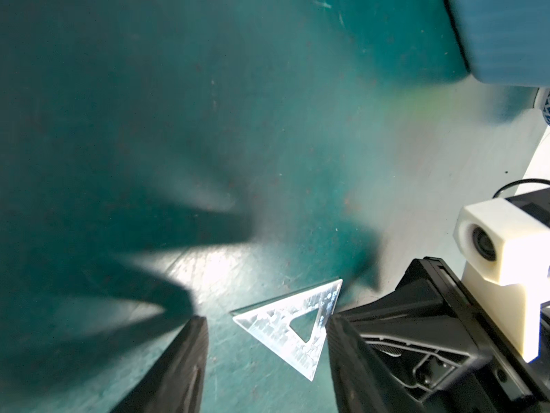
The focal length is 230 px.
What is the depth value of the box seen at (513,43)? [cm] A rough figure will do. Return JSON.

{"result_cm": 13}

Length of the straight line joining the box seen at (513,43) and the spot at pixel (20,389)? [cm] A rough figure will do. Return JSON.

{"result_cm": 26}

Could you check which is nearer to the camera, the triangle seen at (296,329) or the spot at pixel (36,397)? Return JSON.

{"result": "spot at pixel (36,397)"}

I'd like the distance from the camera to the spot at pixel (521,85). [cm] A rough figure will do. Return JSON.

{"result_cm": 16}

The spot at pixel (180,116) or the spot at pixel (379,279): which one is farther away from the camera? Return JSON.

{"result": "spot at pixel (379,279)"}

